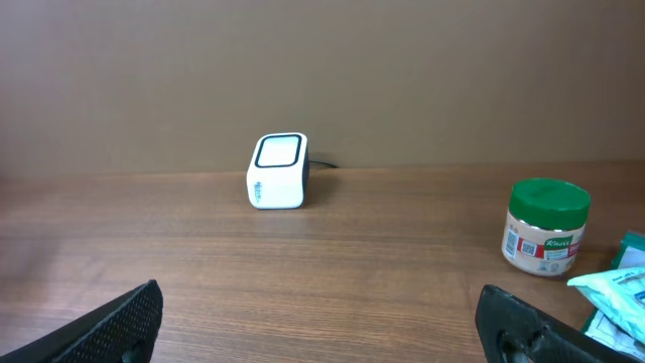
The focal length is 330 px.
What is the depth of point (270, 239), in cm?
45.0
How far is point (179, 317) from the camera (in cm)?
34.1
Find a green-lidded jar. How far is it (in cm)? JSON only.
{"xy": [545, 227], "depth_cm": 30.7}
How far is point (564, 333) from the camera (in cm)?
6.5
